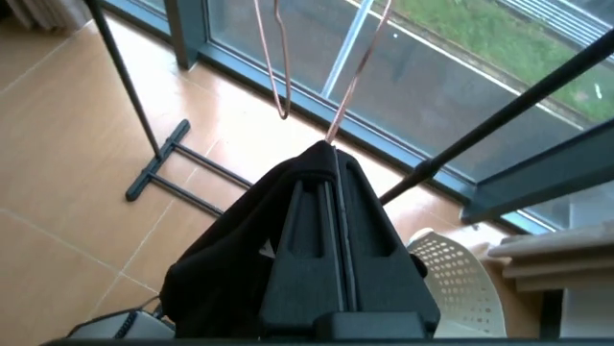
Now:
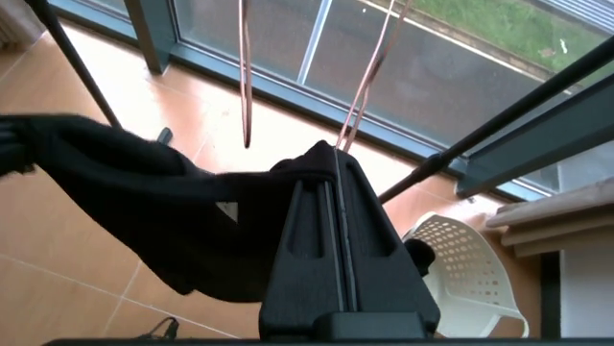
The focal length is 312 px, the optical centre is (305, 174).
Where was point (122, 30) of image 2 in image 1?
[157, 25]
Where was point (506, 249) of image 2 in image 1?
[506, 281]
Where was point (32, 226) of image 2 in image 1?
[49, 194]
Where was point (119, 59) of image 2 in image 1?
[152, 51]
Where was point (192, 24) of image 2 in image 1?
[223, 26]
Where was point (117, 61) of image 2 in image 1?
[149, 54]
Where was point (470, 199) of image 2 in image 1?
[475, 226]
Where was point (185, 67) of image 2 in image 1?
[211, 66]
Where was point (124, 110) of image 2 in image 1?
[148, 96]
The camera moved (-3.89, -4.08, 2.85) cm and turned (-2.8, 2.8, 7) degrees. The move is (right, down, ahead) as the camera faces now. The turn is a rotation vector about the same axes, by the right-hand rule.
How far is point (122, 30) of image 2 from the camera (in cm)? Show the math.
In image 1: (157, 25)
Lens distortion: small
Without the rotation = (157, 25) rotated by (2.8, -2.8, -7) degrees = (115, 23)
Shift in x = 115 - 122 = -7 px, too small to triangulate
Estimated depth: about 131.5 cm
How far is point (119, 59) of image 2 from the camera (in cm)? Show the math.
In image 1: (152, 51)
Lens distortion: small
Without the rotation = (152, 51) rotated by (2.8, -2.8, -7) degrees = (114, 51)
Shift in y = 51 - 59 = -8 px, too small to triangulate
Estimated depth: about 132.9 cm
